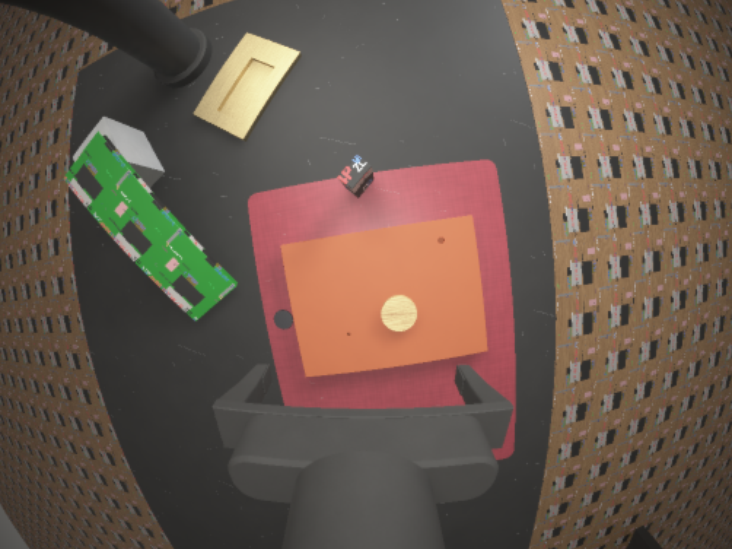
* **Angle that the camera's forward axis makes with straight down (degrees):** 7 degrees
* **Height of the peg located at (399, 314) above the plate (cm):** 1.0 cm
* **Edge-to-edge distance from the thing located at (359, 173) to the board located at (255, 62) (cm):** 13.9 cm
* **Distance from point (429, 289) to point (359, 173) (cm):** 14.5 cm
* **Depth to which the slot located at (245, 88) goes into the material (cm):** 0.8 cm
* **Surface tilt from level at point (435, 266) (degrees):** 0 degrees
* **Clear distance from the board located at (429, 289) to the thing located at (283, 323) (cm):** 0.6 cm
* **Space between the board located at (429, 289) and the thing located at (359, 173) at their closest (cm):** 3.7 cm
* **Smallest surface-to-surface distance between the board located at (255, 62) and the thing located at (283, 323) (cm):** 20.7 cm
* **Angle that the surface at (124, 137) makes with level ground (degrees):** 90 degrees
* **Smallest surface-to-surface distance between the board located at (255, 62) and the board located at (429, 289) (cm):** 13.7 cm
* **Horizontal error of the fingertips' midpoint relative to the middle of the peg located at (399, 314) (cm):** 2.7 cm
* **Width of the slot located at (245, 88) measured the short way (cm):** 3.9 cm
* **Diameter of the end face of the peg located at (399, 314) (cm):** 3.8 cm
